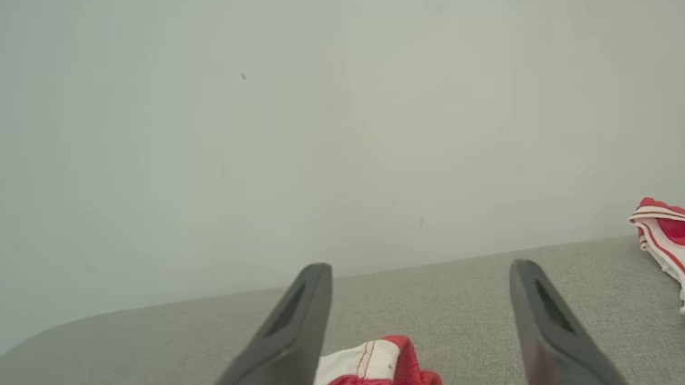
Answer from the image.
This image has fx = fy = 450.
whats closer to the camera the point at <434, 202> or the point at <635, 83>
point at <635, 83>
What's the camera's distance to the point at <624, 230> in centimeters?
53.9
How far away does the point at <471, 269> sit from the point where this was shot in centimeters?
43.1
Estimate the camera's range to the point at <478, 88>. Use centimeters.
56.1
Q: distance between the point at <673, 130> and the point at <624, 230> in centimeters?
13.8
